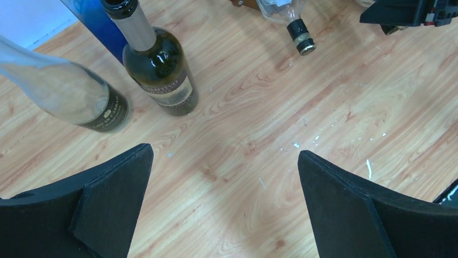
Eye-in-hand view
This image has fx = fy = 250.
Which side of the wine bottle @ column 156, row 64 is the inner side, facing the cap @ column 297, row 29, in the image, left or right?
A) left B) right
B

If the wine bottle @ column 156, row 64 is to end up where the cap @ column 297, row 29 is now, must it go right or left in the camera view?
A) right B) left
A

